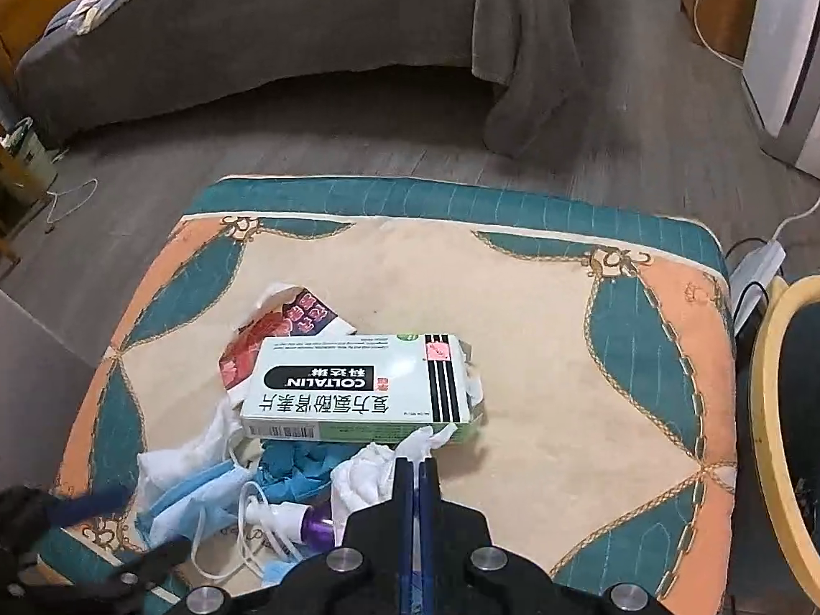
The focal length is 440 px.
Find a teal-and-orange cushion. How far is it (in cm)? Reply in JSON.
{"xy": [565, 329], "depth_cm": 28.4}
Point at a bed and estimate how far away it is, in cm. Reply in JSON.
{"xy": [278, 20], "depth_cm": 64.5}
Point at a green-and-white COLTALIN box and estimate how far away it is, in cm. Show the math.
Position in the image: (361, 397)
Endpoints: (249, 390), (473, 388)
Size in pixels = sqrt((473 - 249)^2 + (390 - 388)^2) = 224 px
Real size ≈ 13.0 cm
Distance = focal length * real size / size in pixels = 440 * 13.0 / 224 = 25.5 cm
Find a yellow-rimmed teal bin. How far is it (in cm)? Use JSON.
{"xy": [774, 473], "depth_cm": 17.6}
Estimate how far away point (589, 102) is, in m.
0.778
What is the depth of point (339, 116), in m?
0.855
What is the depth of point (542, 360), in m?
0.278
